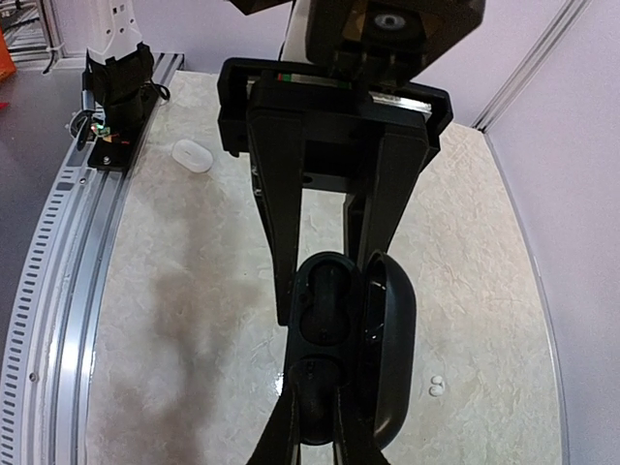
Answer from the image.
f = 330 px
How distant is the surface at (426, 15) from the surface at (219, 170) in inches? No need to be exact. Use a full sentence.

The surface at (219, 170) and the surface at (426, 15) are 17 inches apart.

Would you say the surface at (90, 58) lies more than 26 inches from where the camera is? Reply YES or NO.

NO.

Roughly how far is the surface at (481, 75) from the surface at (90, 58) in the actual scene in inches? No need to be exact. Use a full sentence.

Taking depth into account, the surface at (481, 75) and the surface at (90, 58) are 30 inches apart.

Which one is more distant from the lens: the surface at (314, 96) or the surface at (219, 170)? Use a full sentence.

Checking the surface at (314, 96) against the surface at (219, 170), the farther from the camera turns out to be the surface at (219, 170).

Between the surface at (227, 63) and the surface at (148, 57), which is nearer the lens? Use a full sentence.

Comparing the surface at (148, 57) and the surface at (227, 63), the smaller distance from the camera belongs to the surface at (227, 63).

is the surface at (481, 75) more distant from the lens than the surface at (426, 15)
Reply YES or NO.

YES.

